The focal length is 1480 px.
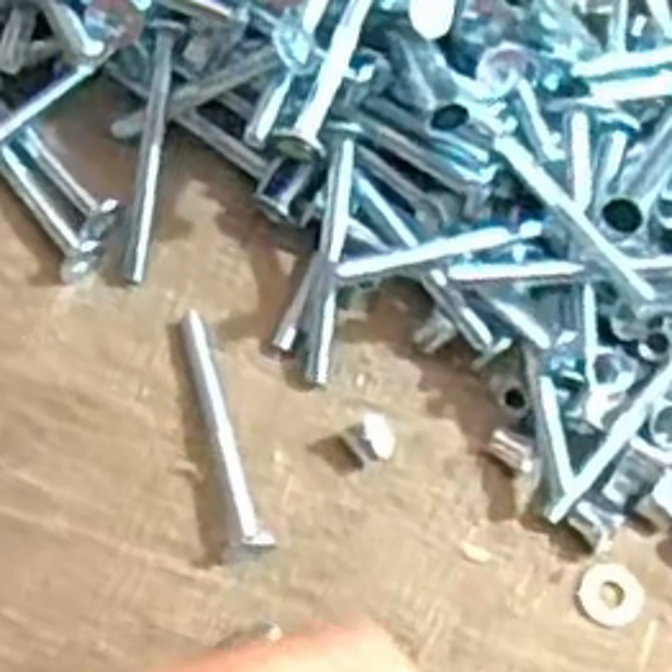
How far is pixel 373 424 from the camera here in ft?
1.021

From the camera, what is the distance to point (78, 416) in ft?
1.016

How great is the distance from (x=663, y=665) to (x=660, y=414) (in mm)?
53

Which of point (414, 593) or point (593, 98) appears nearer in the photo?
point (414, 593)

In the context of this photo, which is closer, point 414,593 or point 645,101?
point 414,593

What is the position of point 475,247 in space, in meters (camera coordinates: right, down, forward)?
(0.030, -0.019, 0.325)

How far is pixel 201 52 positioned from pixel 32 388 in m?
0.080

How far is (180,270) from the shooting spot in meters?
0.327

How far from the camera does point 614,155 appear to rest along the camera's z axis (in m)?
0.329

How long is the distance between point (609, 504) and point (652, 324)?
0.131ft

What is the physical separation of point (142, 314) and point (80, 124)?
0.158ft

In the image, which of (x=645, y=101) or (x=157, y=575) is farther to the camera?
(x=645, y=101)

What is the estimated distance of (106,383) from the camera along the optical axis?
1.033ft

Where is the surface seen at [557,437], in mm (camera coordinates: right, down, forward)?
(46, 21, 311)

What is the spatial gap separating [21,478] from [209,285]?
0.060 metres

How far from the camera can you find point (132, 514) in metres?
0.306

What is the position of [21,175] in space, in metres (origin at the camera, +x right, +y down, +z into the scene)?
(-0.070, -0.036, 0.327)

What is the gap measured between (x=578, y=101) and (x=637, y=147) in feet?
0.055

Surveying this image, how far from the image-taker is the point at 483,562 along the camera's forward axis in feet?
1.015

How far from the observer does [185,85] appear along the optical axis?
322 millimetres

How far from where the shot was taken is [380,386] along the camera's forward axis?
0.323 meters
